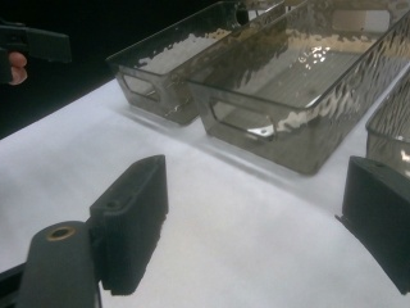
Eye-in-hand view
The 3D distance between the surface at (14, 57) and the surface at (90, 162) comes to 0.143 m.
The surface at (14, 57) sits 0.276 m from the camera.
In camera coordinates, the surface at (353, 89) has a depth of 0.246 m.
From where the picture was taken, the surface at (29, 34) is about 0.274 m away.
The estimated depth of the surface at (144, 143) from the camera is 0.373 m.
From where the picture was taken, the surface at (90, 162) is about 0.372 m away.
